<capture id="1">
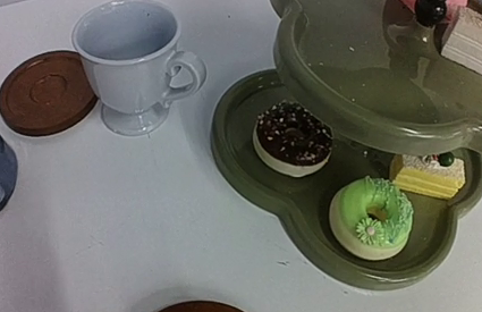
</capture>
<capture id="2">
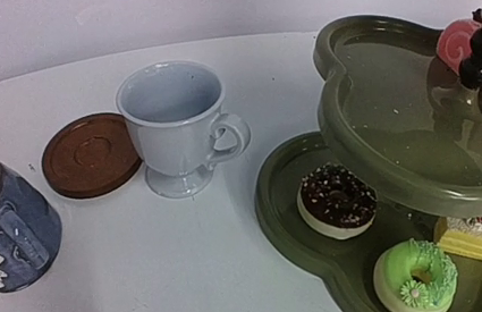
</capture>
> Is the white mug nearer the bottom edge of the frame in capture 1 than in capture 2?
no
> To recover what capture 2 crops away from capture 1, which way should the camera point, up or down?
down
